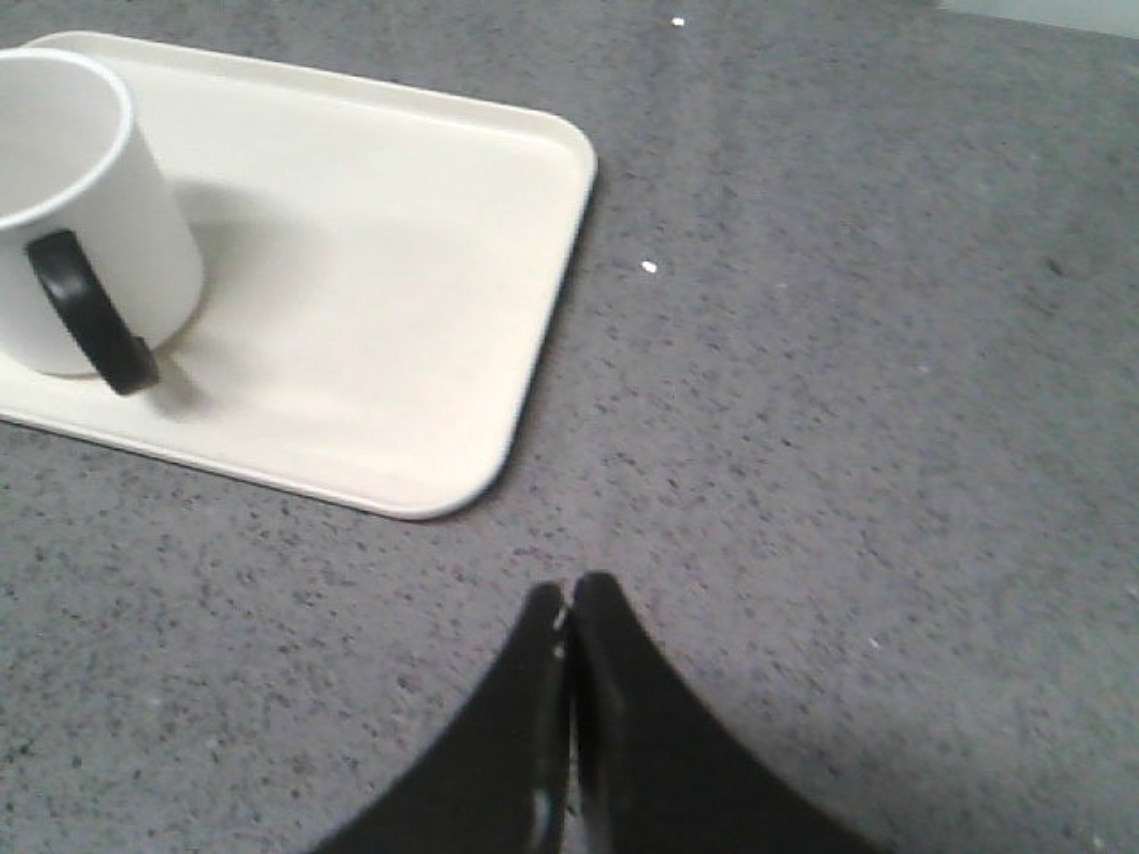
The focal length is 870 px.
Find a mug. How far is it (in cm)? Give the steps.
Location: (100, 258)
Edges: (101, 64), (101, 374)
Span in the image = 374 - 64 = 310 px
Physical span ≈ 11.5 cm
Depth = focal length * physical span / span in the image = 870 * 11.5 / 310 = 32.3 cm
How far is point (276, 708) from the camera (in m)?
0.28
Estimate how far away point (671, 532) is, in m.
0.32
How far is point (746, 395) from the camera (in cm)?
35.2
